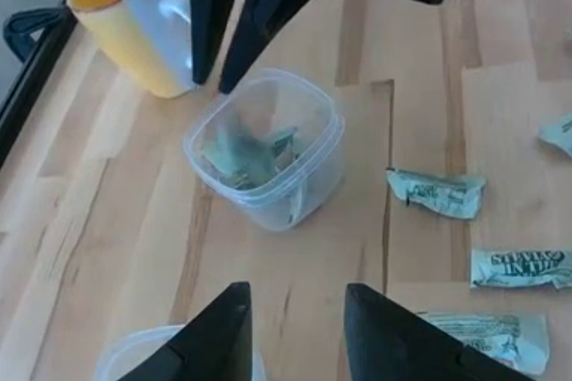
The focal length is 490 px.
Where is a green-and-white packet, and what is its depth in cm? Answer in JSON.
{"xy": [448, 194], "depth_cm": 26.8}
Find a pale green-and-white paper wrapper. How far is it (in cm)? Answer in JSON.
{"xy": [501, 268], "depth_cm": 23.5}
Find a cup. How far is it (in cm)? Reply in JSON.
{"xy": [126, 0], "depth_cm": 32.6}
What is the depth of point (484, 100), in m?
0.303
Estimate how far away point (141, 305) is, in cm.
31.5
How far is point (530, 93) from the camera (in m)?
0.294
